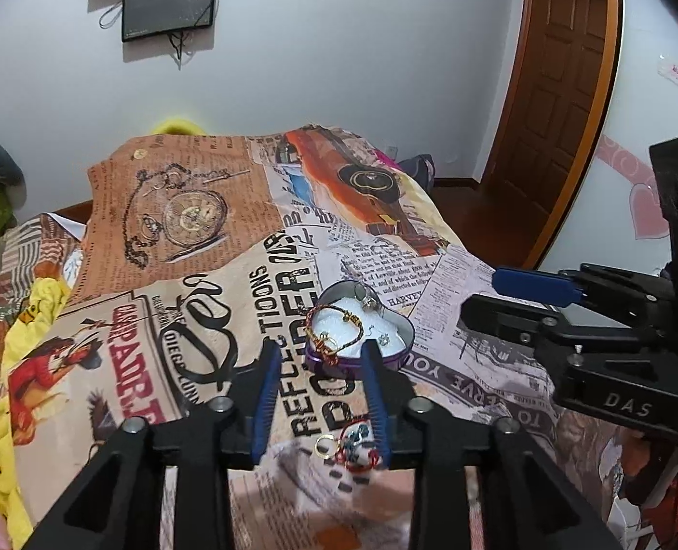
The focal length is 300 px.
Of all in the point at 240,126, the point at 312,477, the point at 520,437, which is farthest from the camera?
the point at 240,126

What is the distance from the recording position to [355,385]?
0.836ft

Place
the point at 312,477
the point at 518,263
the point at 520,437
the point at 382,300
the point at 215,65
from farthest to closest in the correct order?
the point at 518,263
the point at 215,65
the point at 382,300
the point at 312,477
the point at 520,437

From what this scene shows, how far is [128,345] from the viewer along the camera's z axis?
237 millimetres

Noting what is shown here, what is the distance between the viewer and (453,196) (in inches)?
78.18

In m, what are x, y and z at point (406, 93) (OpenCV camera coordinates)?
(0.403, -1.047, 1.451)

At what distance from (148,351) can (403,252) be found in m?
0.335

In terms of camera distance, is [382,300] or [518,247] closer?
[382,300]

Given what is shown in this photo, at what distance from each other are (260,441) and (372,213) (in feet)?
2.032

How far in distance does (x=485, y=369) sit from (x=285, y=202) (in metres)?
0.432

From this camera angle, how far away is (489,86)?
1583 millimetres

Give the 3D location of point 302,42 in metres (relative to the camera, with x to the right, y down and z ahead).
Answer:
(-0.151, -1.085, 1.061)

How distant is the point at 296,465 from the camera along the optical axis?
177 millimetres

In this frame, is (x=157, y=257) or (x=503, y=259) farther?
(x=503, y=259)

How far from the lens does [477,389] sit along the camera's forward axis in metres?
0.250

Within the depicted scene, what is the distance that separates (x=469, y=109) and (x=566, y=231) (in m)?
1.183

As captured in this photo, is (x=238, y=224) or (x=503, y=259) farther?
(x=503, y=259)

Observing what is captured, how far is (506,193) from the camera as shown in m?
1.858

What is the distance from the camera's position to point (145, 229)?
451mm

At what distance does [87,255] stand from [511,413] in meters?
0.702

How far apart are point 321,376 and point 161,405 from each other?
152mm

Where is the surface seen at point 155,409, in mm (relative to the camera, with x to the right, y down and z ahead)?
(-161, 121, 206)

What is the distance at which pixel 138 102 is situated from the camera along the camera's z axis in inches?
36.35
